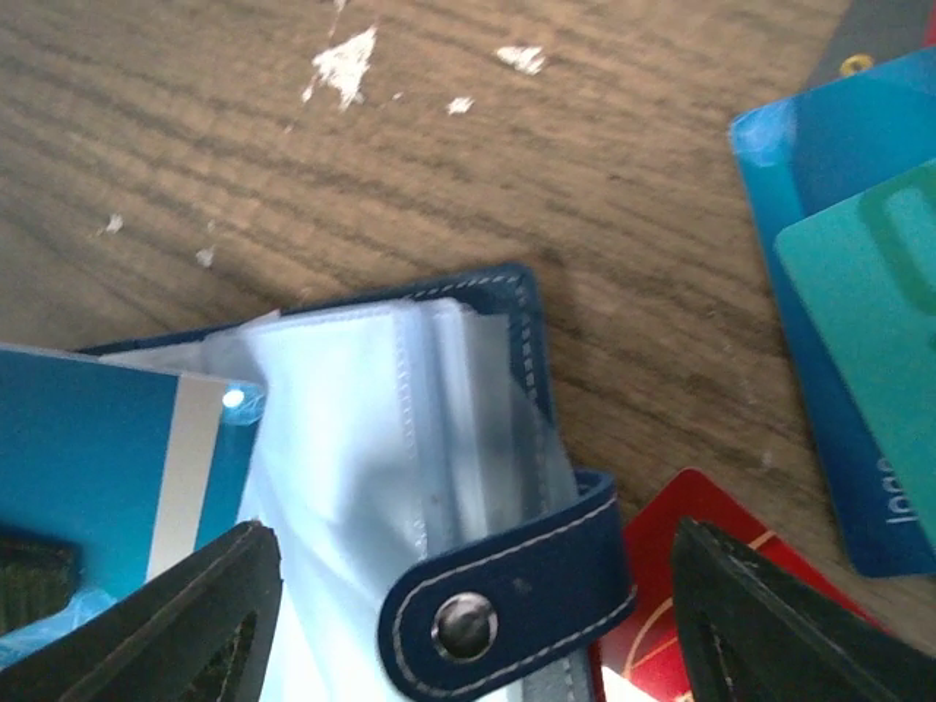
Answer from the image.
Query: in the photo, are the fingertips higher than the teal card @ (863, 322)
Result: no
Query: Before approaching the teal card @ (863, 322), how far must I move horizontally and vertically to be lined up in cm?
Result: right by 6.7 / up by 3.5
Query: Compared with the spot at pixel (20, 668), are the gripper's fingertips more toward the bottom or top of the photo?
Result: top
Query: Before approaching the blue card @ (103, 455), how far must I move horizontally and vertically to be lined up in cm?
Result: left by 7.4 / up by 0.5
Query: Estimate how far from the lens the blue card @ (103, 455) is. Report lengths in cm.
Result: 11.2
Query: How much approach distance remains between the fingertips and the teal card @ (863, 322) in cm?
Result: 1.9
